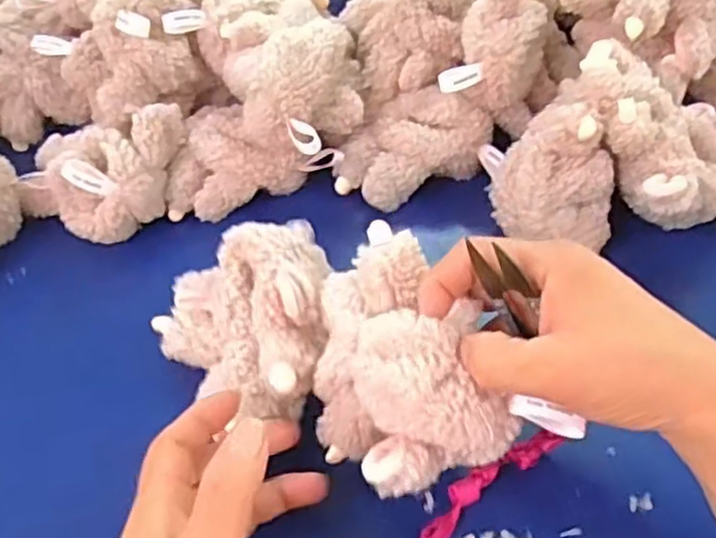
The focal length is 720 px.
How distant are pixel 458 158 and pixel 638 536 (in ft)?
0.868

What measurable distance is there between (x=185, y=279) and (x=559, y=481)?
24.8cm

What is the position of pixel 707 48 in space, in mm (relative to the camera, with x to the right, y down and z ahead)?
(225, -142, 462)

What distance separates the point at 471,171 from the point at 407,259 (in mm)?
193

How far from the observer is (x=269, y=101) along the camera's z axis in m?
0.472

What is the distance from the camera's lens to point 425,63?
511mm

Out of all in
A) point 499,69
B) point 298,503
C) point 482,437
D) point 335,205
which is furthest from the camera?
point 335,205

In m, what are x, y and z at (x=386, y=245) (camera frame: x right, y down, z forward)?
(0.013, -0.011, 0.345)

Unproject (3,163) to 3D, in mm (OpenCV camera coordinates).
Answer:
(-249, -74, 507)

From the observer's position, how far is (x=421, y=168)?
0.500m

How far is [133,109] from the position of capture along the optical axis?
50.4 centimetres

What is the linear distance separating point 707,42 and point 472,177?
6.82 inches

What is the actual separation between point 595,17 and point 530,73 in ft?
0.188

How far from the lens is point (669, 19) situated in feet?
1.553

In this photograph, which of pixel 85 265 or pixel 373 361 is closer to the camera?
pixel 373 361

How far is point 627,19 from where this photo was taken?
0.460 meters

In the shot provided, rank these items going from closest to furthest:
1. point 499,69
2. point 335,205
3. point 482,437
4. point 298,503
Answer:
point 482,437 < point 298,503 < point 499,69 < point 335,205

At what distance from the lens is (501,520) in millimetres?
361

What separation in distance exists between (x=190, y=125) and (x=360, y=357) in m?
0.265

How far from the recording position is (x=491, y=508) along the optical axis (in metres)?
0.364

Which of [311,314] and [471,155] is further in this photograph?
[471,155]

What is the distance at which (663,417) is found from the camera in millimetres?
293

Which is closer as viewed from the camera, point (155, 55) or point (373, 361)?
point (373, 361)
